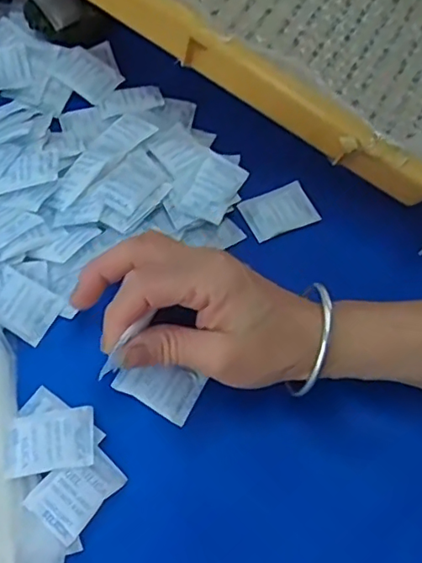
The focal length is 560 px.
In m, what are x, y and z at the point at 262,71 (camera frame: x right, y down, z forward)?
(0.031, -0.126, 0.352)

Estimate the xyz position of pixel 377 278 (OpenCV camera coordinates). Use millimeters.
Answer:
(110, -1, 380)

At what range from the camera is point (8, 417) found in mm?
294

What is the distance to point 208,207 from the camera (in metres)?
0.358

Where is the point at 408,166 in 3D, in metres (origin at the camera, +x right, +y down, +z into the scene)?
(0.115, -0.067, 0.341)

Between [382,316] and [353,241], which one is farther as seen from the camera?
[353,241]

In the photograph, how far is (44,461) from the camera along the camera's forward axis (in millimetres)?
280

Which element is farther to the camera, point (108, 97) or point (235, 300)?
point (108, 97)

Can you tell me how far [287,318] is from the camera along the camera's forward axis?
273 mm

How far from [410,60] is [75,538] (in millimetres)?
397

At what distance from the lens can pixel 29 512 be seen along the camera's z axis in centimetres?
27.2

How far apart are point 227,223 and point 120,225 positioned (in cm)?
7.4

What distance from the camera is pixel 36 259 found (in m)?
0.333

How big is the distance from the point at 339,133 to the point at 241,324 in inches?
5.82

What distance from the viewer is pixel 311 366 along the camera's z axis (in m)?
0.288

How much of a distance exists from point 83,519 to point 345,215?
0.250m

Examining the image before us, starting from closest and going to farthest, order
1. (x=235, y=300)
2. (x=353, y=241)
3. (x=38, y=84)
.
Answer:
(x=235, y=300)
(x=353, y=241)
(x=38, y=84)

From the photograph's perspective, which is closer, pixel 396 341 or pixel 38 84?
pixel 396 341

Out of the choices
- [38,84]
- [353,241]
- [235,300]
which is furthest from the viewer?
[38,84]

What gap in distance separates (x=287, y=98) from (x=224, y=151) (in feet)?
0.193

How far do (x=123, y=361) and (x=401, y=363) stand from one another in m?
0.154

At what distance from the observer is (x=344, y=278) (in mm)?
381

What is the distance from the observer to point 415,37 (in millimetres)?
444
